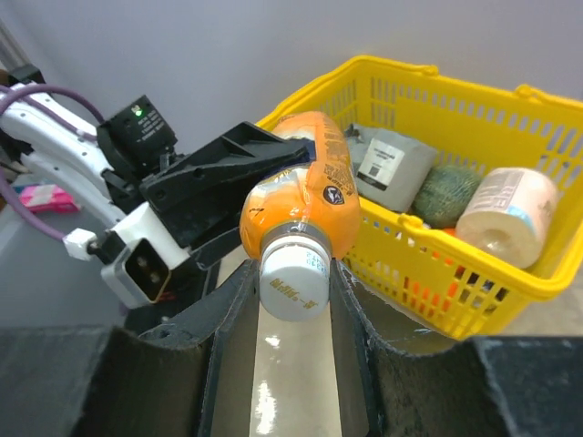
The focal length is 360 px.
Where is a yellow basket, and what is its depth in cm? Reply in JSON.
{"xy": [485, 127], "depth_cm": 56.7}
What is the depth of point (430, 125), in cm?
63.2
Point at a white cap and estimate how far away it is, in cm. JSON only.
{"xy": [294, 275], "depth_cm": 14.0}
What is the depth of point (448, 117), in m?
0.600
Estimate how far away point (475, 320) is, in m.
0.442
